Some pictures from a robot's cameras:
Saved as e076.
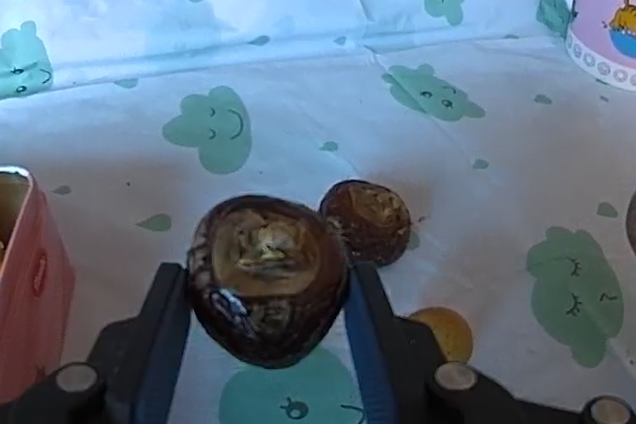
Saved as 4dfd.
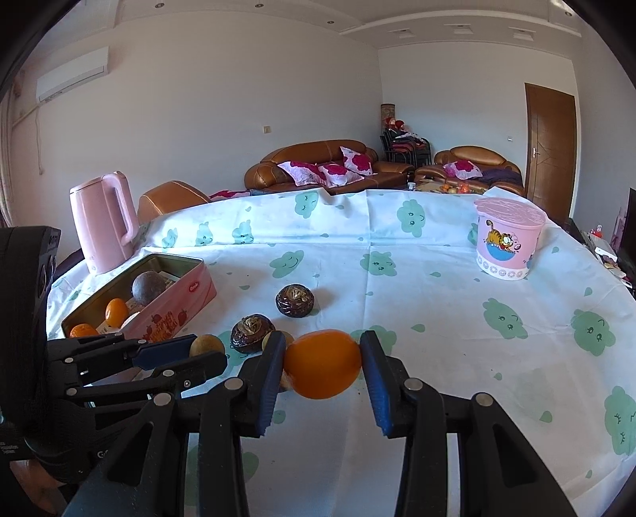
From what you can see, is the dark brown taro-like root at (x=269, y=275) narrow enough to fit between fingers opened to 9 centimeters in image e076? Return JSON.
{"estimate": true}

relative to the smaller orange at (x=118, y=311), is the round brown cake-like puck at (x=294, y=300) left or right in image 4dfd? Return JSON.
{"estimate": "right"}

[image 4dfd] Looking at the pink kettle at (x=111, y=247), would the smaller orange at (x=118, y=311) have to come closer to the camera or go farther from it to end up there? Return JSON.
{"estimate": "farther"}

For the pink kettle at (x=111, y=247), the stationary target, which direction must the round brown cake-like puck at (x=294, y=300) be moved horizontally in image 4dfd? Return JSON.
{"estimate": "left"}

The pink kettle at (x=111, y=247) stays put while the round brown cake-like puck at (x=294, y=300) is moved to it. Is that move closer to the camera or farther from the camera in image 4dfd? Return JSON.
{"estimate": "farther"}

